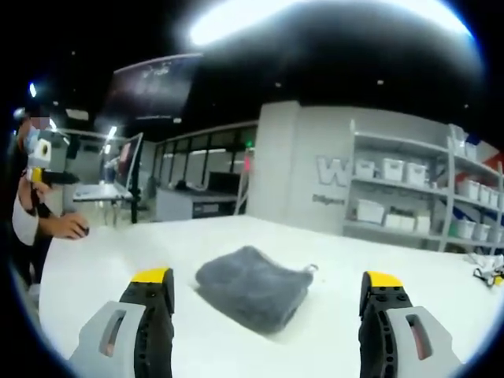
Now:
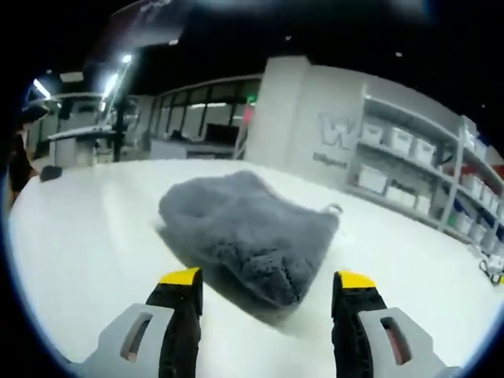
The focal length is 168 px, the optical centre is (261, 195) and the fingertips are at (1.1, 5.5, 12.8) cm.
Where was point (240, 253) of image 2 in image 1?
[248, 304]
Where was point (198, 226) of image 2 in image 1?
[223, 290]
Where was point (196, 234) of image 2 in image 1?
[223, 294]
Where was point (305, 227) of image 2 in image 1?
[285, 288]
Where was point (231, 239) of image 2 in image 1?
[244, 296]
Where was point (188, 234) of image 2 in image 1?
[218, 294]
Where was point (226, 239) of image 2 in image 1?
[241, 296]
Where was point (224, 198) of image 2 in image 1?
[238, 271]
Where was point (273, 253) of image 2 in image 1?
[268, 301]
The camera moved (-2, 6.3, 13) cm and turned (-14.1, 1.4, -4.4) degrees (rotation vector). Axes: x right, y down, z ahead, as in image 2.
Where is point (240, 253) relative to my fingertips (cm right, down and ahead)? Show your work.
In image 1: (248, 304)
Lens distortion: too large to triangulate
Depth by eye ≈ 13.6 cm
Right of the camera ≈ -1.8 cm
Down from the camera ≈ 4.9 cm
Offset = (right, down, depth) - fingertips = (-1.8, 4.9, 13.6) - (1.1, 5.5, 12.8) = (-2.9, -0.6, 0.8) cm
Would the fingertips close on that exact spot? maybe
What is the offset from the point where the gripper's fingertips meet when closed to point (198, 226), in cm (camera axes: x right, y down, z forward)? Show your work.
In image 1: (223, 290)
Lens distortion: too large to triangulate
Depth by eye ≈ 16.5 cm
Right of the camera ≈ -6.7 cm
Down from the camera ≈ 3.2 cm
Offset = (right, down, depth) - fingertips = (-6.7, 3.2, 16.5) - (1.1, 5.5, 12.8) = (-7.8, -2.3, 3.7) cm
Would the fingertips close on that exact spot? no
